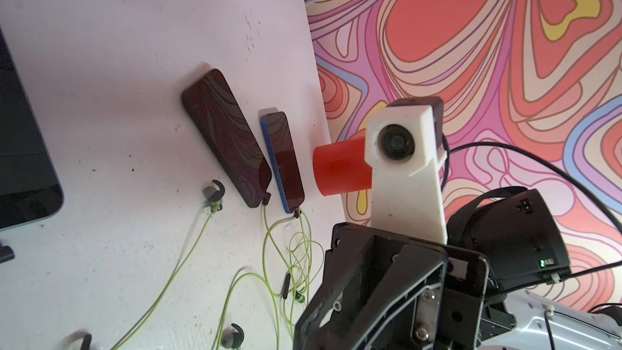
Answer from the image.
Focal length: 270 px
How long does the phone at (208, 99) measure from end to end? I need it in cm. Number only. 14.3
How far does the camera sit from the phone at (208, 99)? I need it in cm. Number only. 27.8
